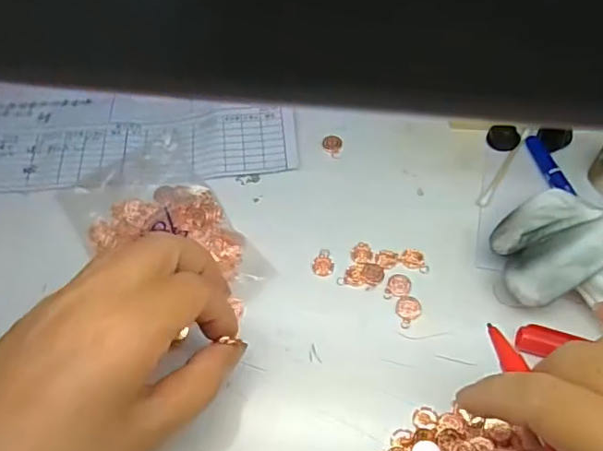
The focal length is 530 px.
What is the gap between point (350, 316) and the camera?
0.272m

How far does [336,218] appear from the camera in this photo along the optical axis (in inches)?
12.03

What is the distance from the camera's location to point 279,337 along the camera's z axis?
26.5cm

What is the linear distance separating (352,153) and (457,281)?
0.336 feet

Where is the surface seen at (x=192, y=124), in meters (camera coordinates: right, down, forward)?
(-0.068, -0.064, 0.338)

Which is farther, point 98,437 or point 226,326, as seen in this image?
point 226,326

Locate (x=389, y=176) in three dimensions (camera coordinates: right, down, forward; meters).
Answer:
(0.053, -0.029, 0.321)

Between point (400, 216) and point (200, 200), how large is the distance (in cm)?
11.4

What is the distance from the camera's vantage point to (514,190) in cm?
30.7

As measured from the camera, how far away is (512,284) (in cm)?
26.0

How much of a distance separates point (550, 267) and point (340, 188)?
12.3cm

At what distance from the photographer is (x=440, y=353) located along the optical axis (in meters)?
0.259

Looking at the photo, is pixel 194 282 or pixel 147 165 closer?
pixel 194 282

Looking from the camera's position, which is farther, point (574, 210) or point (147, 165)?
point (147, 165)

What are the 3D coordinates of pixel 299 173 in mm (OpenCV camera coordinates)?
(-1, -31, 320)

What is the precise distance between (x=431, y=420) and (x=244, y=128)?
0.199 metres

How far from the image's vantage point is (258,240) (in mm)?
294

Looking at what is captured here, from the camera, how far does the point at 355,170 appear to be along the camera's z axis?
32.4 cm

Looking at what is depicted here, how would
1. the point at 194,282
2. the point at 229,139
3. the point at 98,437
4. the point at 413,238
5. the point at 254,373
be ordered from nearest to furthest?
the point at 98,437 < the point at 194,282 < the point at 254,373 < the point at 413,238 < the point at 229,139

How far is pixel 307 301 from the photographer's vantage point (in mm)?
276

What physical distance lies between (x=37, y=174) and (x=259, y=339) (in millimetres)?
170

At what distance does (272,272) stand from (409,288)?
0.238 ft

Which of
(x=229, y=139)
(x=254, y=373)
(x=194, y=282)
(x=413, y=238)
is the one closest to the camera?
(x=194, y=282)
